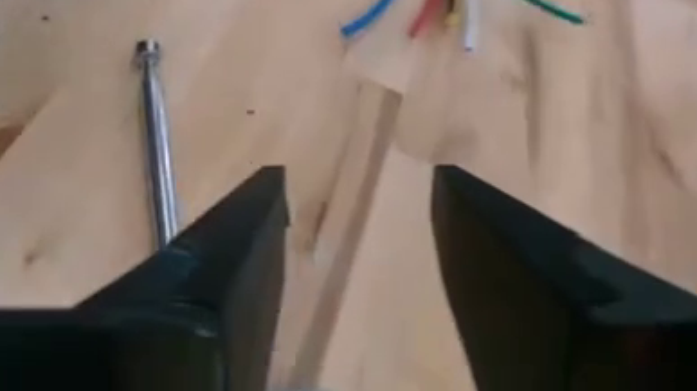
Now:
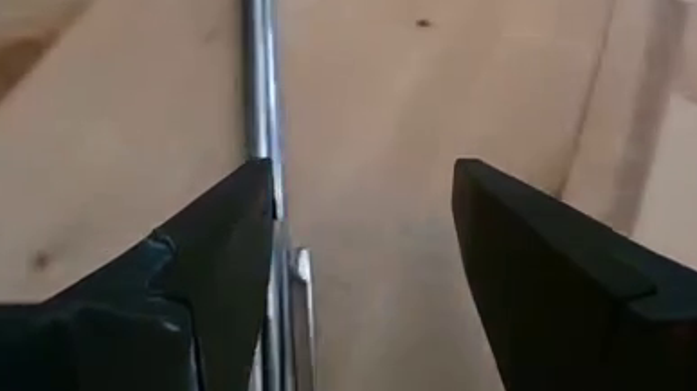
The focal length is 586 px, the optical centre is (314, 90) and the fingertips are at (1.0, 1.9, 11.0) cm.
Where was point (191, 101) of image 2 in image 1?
[113, 164]
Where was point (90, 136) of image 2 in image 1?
[51, 185]
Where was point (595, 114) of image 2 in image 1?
[347, 162]
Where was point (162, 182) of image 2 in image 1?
[99, 209]
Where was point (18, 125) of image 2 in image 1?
[4, 181]
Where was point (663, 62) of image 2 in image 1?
[387, 130]
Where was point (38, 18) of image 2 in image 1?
[10, 116]
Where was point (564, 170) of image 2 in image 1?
[328, 196]
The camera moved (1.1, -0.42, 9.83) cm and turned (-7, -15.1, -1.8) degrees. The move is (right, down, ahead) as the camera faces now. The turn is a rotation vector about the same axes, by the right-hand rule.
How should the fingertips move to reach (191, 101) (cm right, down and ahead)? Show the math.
Same point in image 1: (113, 164)
Lens distortion: small
Corrected for the turn = (113, 164) rotated by (7, 15.1, 1.8) degrees = (275, 86)
Parallax in x = 275 − 191 = 84 px
Pixels from centre = 275 − 314 = -39 px
Depth = (focal length × move right − pixels from centre × move ahead) / parallax = (586 × 1.1 − (-39) × 9.83) / 84 = (644.6 − (-383.37)) / 84 = 1027.97 / 84 = 12.2 cm
Right of the camera = (x − centre x) × depth / focal length = (191 − 314) × 12.2 / 586 = -2.6 cm
Down from the camera = (y − centre y) × depth / focal length = (101 − 90) × 12.2 / 586 = 0.2 cm
From the fingertips = (right, down, depth) − fingertips = (-2.6, 0.2, 12.2) − (1.0, 1.9, 11.0) = (-3.6, -1.7, 1.2) cm
Between the fingers? no
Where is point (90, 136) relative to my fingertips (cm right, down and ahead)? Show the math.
Same point in image 1: (51, 185)
Lens distortion: small
Corrected for the turn = (51, 185) rotated by (7, 15.1, 1.8) degrees = (221, 103)
Parallax in x = 221 − 90 = 131 px
Pixels from centre = 221 − 314 = -93 px
Depth = (focal length × move right − pixels from centre × move ahead) / parallax = (586 × 1.1 − (-93) × 9.83) / 131 = (644.6 − (-914.19)) / 131 = 1558.79 / 131 = 11.9 cm
Right of the camera = (x − centre x) × depth / focal length = (90 − 314) × 11.9 / 586 = -4.5 cm
Down from the camera = (y − centre y) × depth / focal length = (136 − 90) × 11.9 / 586 = 0.9 cm
From the fingertips = (right, down, depth) − fingertips = (-4.5, 0.9, 11.9) − (1.0, 1.9, 11.0) = (-5.5, -1.0, 0.9) cm
Between the fingers? no
